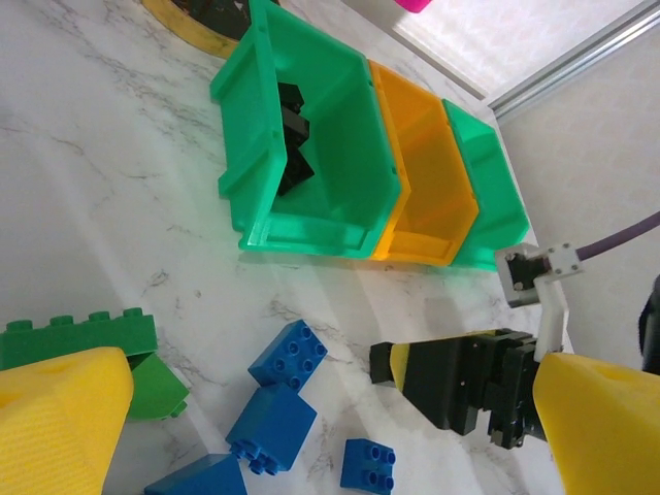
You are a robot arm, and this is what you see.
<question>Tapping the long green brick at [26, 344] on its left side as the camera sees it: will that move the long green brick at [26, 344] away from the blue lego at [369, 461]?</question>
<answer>no</answer>
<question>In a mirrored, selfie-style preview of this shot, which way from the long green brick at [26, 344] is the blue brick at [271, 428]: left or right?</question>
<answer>left</answer>
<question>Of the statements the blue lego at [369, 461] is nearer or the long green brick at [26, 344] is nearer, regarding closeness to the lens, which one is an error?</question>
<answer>the blue lego is nearer</answer>
